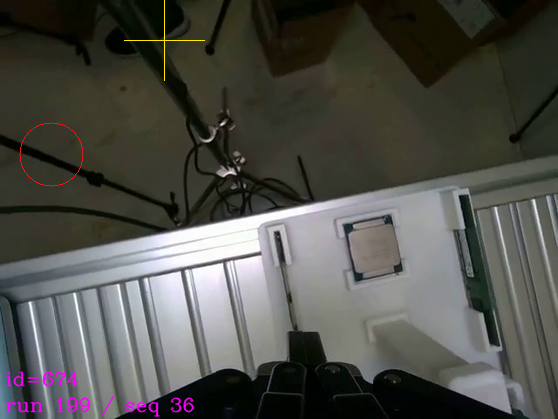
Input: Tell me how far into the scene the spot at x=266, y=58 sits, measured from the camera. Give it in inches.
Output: 46.4 inches
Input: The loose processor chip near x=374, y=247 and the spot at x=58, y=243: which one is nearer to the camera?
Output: the loose processor chip near x=374, y=247
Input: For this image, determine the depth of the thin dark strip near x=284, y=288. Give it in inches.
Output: 11.6 inches
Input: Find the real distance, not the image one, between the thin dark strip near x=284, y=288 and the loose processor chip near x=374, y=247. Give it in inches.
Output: 3.4 inches
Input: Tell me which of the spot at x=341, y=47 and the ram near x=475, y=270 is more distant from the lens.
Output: the spot at x=341, y=47
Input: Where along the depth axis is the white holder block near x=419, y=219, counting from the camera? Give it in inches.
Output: 12.5 inches
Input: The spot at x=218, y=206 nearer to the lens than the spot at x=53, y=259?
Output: no
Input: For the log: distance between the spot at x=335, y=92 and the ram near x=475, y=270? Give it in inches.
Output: 40.2 inches
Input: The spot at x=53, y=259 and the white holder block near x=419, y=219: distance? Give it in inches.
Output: 13.3 inches
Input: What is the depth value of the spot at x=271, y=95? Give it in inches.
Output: 47.0 inches
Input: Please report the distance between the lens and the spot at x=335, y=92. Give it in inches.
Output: 47.4 inches
